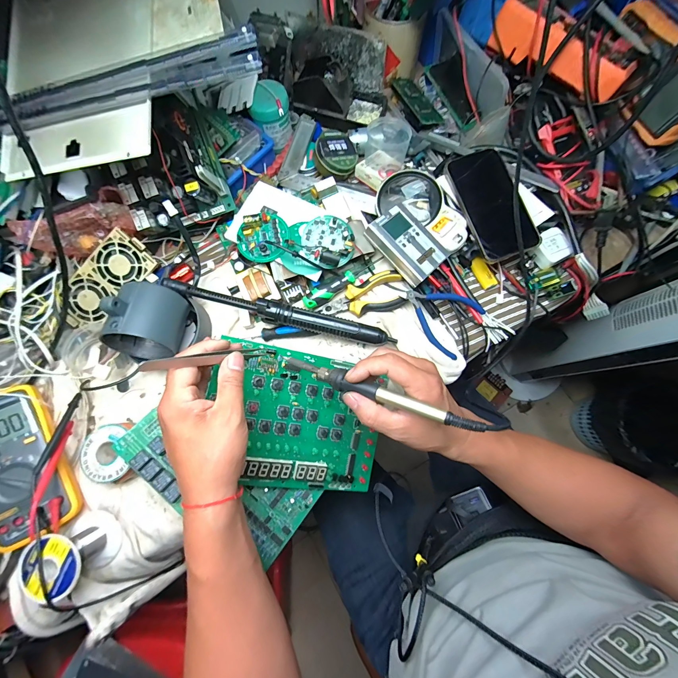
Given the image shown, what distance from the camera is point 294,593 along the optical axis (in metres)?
0.956

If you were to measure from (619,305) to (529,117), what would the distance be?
18.82 inches

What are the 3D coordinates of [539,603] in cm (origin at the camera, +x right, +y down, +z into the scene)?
(18.4, 24.2, 27.8)

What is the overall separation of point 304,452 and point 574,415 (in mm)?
1032

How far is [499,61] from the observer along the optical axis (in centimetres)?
40.4

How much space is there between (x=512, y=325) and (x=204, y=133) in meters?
0.514

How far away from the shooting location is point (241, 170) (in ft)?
1.467

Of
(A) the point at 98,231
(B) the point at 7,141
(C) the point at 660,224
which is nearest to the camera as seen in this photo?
(B) the point at 7,141

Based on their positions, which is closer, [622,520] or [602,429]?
[622,520]

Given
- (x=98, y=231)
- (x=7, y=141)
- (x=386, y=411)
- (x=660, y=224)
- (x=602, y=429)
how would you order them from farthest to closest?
1. (x=602, y=429)
2. (x=660, y=224)
3. (x=98, y=231)
4. (x=7, y=141)
5. (x=386, y=411)

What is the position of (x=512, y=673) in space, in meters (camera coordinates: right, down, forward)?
(0.137, 0.263, 0.239)

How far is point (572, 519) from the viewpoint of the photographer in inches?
12.50

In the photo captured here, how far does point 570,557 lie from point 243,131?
2.266ft

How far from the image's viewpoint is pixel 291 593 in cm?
95.1

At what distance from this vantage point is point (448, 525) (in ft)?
1.365

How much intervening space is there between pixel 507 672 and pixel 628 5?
0.750 metres

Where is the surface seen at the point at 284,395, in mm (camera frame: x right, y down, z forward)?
(-64, 67, 361)

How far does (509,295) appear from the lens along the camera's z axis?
1.492 ft

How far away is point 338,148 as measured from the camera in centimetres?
46.3

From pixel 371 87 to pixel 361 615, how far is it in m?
0.826

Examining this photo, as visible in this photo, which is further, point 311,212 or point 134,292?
point 311,212

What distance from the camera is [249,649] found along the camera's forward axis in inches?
9.60

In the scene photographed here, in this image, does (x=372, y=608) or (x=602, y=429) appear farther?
(x=602, y=429)
